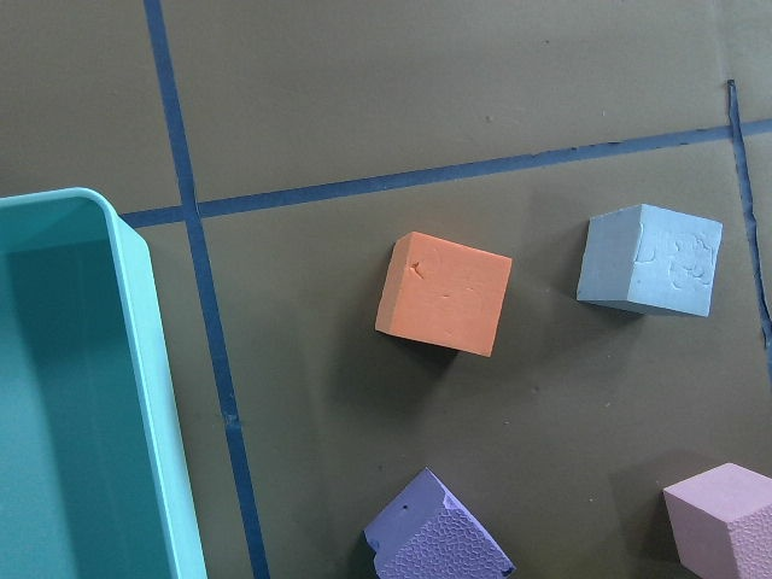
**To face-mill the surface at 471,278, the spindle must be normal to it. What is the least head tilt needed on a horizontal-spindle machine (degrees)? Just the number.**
89

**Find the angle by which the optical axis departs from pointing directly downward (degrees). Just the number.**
11

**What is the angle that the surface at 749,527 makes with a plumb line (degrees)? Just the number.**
85

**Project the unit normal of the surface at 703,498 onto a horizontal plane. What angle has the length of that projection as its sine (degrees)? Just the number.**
90

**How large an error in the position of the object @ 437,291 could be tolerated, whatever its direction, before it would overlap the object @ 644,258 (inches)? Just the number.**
3.0

